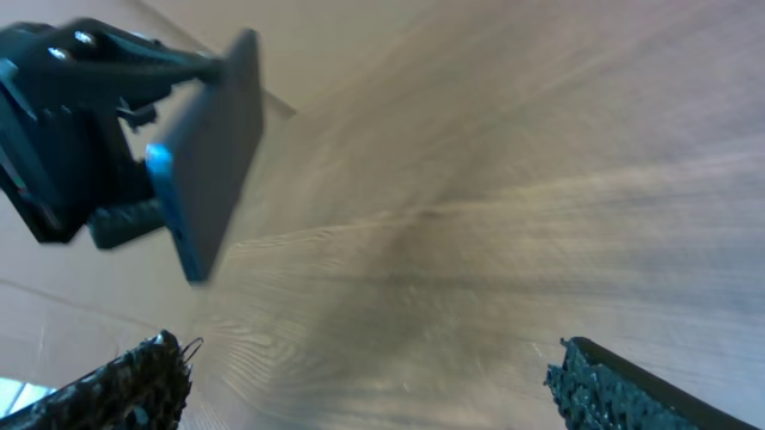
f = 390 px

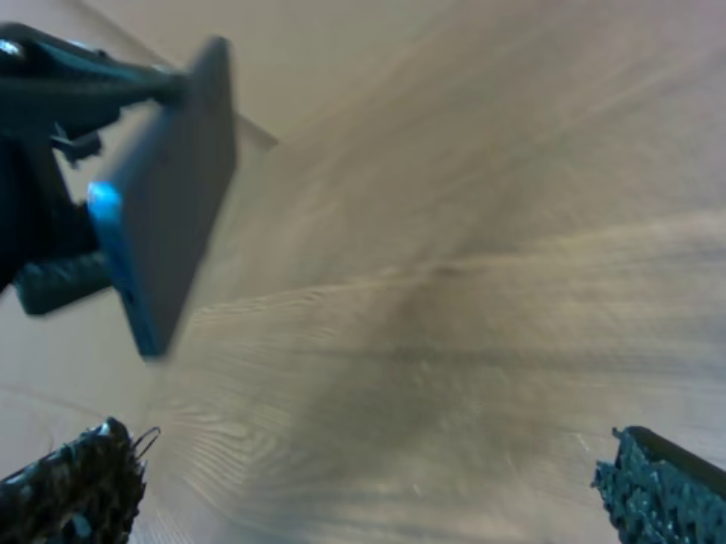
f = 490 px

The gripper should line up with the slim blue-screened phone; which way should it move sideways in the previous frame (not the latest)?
left
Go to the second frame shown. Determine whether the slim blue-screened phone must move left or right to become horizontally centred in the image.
right
